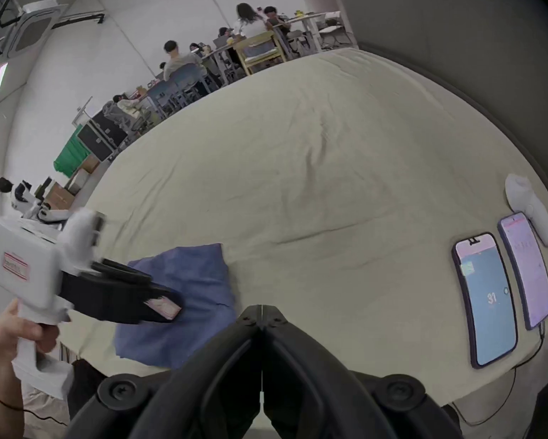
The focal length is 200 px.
Between pixel (400, 358) and pixel (405, 188), the one that lies farther from the camera is pixel (405, 188).
Along the camera's viewing axis, pixel (136, 108) is 278.8 cm out.
The camera depth at pixel (410, 368) is 14.7 cm.
Measured point to point, pixel (168, 130) and pixel (400, 358) are 127.4 cm apart.
The depth of pixel (168, 130) exceeds that of pixel (352, 224) by 69.7 cm.
Measured from the camera, pixel (244, 338) is 7.8 cm away.
